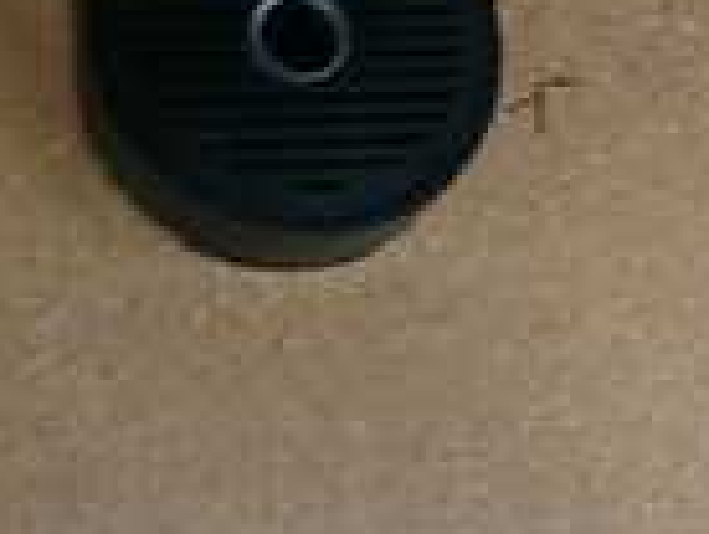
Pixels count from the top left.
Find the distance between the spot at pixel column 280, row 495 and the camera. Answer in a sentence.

The depth is 42.1 cm.

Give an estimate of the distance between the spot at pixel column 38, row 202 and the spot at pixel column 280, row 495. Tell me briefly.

Close to 10.3 cm.

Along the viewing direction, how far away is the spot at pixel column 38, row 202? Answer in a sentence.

The depth is 42.8 cm.

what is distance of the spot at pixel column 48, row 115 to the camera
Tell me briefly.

About 43.6 cm.

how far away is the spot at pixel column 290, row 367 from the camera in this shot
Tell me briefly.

Depth: 43.3 cm.

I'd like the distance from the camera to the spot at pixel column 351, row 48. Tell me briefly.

Approximately 43.5 cm.

